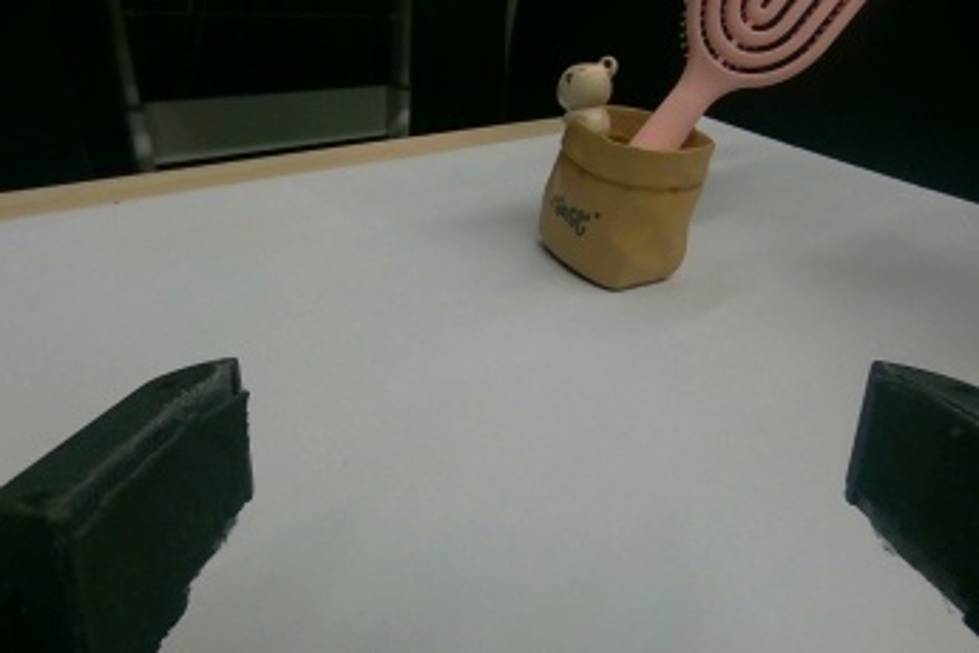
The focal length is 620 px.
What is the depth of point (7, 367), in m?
0.22
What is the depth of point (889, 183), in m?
0.56
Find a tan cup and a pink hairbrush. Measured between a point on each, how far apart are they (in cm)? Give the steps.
Tan cup: at (620, 191), depth ≈ 29.7 cm
Pink hairbrush: at (756, 38), depth ≈ 28.1 cm
Gap across the image ≈ 9.0 cm
Depth gap = 29.7 - 28.1 = 1.6 cm
Total distance = √(gap across the image² + depth gap²) = √(9.0² + 1.6²) = 9.1 cm
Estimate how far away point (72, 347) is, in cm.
23.9
